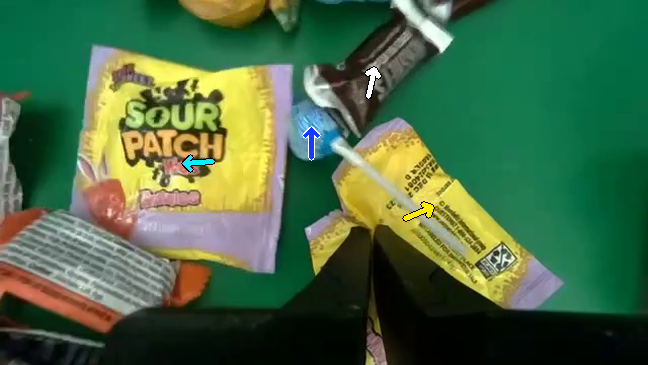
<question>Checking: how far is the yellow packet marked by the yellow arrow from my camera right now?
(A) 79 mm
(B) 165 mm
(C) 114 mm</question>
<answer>(C)</answer>
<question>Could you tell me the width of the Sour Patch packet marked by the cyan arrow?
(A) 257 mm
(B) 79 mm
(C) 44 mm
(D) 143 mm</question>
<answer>(B)</answer>
